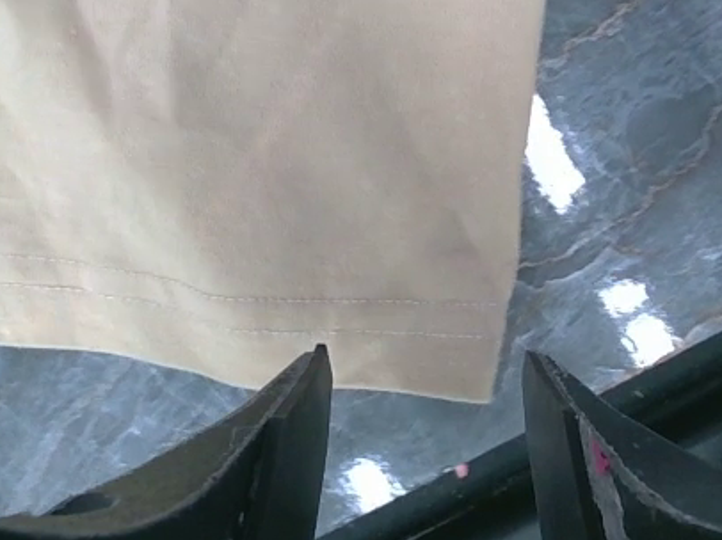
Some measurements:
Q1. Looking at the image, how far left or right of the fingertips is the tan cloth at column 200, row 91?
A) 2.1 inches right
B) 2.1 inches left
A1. B) 2.1 inches left

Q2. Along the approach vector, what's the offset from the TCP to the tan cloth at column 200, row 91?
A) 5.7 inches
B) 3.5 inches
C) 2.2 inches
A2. C) 2.2 inches

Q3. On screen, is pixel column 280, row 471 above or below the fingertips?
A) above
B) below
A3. B) below

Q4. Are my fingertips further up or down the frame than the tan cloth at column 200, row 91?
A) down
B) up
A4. A) down

